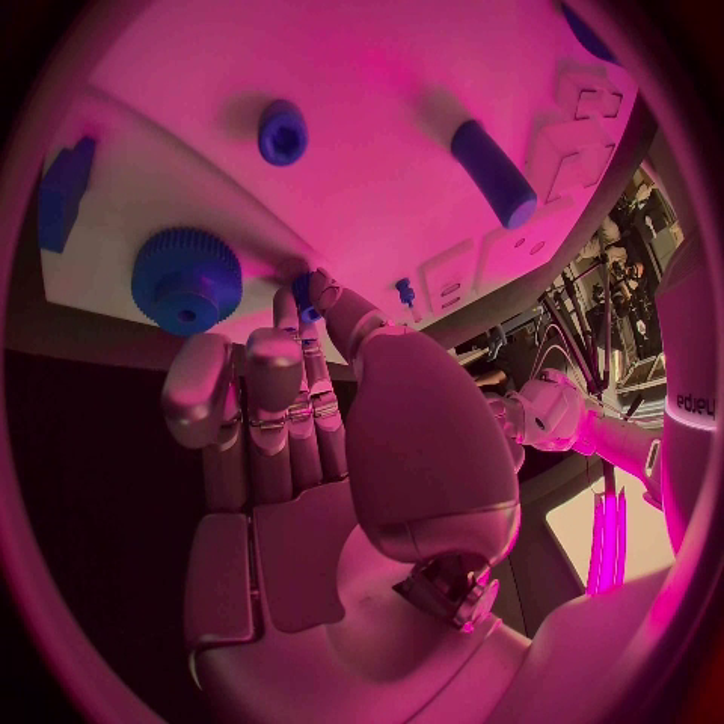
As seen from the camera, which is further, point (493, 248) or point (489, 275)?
point (489, 275)

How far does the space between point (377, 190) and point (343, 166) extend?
0.02 m

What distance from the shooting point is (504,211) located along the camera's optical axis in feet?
0.17

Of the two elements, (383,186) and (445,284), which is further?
(445,284)

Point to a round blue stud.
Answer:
[282, 131]

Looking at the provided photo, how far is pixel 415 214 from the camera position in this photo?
0.10m

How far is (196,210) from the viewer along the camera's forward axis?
0.06m

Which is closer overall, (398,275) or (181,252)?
(181,252)

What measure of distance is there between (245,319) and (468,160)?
0.16 m

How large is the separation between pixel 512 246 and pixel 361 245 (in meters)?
0.16

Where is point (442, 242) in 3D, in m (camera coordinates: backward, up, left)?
(-0.131, 0.070, -0.063)

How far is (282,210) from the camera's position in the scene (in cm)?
7.1

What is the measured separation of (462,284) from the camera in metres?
0.20

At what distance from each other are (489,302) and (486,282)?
0.396ft

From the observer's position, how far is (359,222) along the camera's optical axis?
9.3cm

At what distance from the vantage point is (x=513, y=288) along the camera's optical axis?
0.30 meters

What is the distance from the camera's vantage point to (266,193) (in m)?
0.06

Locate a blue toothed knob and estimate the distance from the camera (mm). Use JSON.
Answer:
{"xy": [184, 279], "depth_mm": 69}

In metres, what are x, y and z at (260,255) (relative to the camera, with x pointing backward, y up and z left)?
(-0.098, 0.047, 0.052)

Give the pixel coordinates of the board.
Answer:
[379,77]
